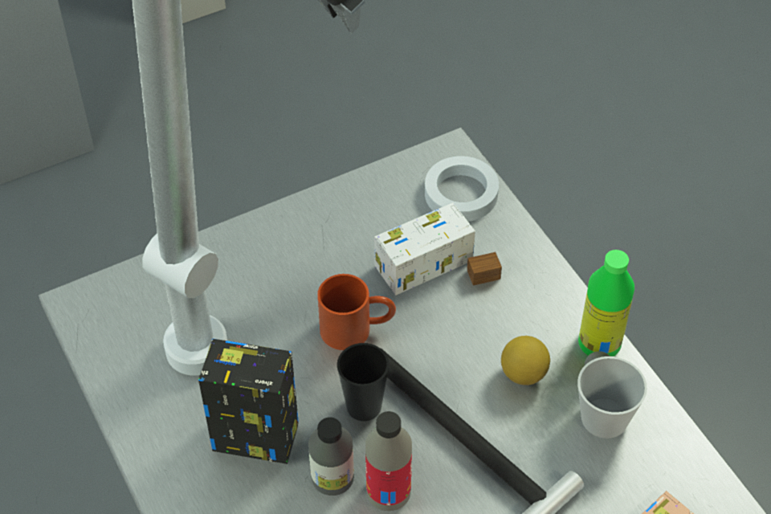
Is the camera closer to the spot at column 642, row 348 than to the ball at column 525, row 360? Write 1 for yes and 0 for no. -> 0
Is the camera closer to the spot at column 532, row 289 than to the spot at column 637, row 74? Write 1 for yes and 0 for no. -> 1
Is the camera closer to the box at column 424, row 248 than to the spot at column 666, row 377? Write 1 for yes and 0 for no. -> 1
